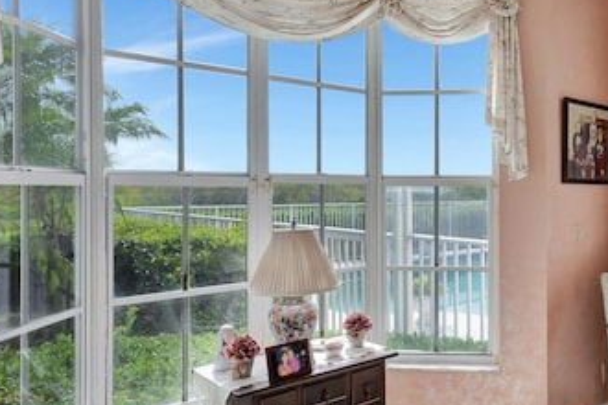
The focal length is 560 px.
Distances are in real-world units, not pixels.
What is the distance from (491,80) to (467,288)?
1.17 m

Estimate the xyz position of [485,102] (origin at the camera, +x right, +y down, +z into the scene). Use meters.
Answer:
(0.99, -0.55, 2.91)

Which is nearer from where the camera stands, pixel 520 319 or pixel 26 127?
pixel 26 127

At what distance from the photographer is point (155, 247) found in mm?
2514

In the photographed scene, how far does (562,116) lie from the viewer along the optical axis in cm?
289

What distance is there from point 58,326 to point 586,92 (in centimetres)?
284

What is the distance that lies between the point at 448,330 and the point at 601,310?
0.96 m

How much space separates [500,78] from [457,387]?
1.68 meters

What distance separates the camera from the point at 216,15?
2424 mm

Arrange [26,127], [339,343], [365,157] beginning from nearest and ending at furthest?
[26,127] < [339,343] < [365,157]

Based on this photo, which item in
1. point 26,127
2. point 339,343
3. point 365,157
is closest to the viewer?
point 26,127

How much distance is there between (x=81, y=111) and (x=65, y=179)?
0.92 ft

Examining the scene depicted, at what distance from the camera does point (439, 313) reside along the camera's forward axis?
123 inches

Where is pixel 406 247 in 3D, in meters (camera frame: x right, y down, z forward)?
(0.58, 0.25, 3.12)

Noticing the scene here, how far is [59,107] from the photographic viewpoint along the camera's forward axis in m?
2.29

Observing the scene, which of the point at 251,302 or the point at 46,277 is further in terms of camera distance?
the point at 251,302

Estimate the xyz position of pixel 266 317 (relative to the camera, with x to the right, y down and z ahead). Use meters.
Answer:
(-0.15, 0.53, 2.75)

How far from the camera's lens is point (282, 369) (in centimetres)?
221

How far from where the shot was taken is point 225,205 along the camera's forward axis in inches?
105

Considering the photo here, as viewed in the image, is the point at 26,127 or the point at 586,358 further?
the point at 586,358

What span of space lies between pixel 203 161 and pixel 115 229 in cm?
45

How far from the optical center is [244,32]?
2563 mm

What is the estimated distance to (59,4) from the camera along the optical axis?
227 cm
